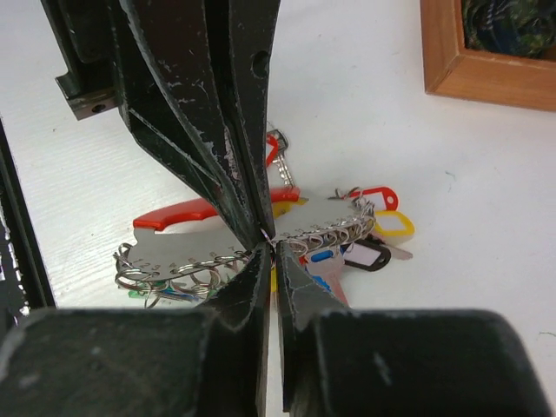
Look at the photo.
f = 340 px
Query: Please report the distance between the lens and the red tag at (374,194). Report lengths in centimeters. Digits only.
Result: 25.9
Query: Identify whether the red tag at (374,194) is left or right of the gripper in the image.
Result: right
